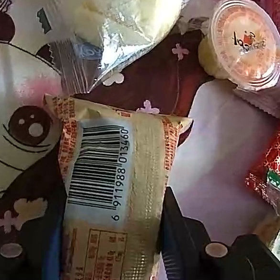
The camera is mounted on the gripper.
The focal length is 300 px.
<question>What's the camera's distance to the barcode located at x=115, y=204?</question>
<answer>9.7 cm</answer>
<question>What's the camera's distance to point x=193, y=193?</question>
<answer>14.6 cm</answer>
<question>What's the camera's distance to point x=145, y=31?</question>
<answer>11.5 cm</answer>
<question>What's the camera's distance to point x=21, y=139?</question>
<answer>12.5 cm</answer>
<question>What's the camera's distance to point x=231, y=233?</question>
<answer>14.9 cm</answer>
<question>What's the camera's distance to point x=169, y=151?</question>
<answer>10.8 cm</answer>
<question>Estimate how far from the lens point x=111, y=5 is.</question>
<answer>11.0 cm</answer>
